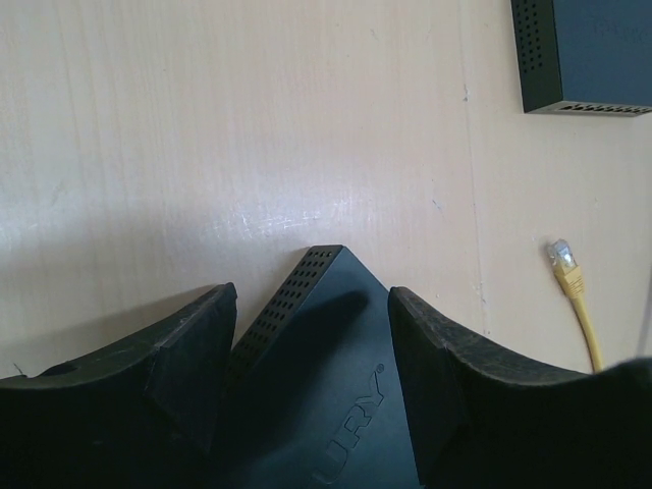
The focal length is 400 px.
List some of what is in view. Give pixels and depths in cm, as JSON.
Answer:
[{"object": "loose yellow connector", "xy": [560, 260], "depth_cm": 26.6}]

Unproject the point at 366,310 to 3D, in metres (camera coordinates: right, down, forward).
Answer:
(0.015, 0.023, 0.155)

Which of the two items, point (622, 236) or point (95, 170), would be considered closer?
point (95, 170)

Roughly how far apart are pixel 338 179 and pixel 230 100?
2.20 inches

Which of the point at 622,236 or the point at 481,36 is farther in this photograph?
the point at 622,236

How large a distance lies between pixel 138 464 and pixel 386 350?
0.102 metres

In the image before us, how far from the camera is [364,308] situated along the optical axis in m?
0.155

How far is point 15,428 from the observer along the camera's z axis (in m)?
0.050

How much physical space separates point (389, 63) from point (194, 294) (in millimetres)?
143

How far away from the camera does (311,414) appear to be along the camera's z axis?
5.53 inches

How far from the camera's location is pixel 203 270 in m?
0.147

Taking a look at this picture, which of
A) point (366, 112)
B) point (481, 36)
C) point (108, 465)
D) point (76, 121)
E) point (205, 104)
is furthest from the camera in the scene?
point (481, 36)

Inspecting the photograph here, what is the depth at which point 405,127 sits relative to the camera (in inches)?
7.87

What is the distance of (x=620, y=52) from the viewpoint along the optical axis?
26.5 cm

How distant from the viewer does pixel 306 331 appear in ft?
0.464

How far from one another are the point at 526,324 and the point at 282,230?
0.175 m

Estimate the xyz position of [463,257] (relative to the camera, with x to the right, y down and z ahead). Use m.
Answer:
(0.074, 0.004, 0.220)

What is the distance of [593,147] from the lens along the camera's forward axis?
0.971ft
